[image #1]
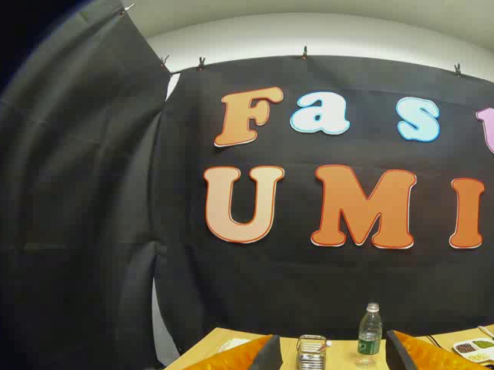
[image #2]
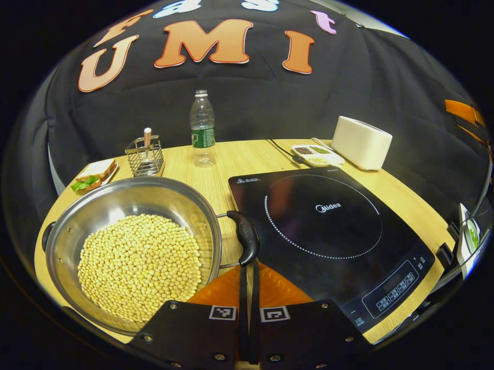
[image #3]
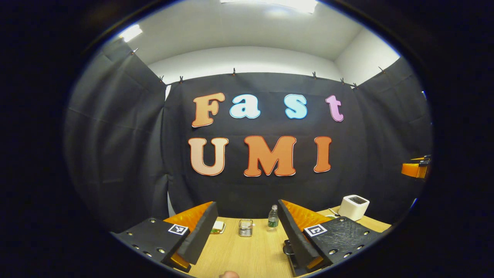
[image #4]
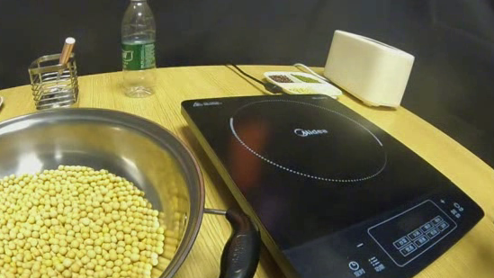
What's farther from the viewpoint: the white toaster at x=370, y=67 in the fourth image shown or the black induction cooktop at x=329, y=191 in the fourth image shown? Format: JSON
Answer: {"estimate": "white toaster"}
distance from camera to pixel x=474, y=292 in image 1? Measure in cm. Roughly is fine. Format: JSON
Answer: {"estimate_cm": 53}
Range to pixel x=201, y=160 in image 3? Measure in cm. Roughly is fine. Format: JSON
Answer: {"estimate_cm": 87}
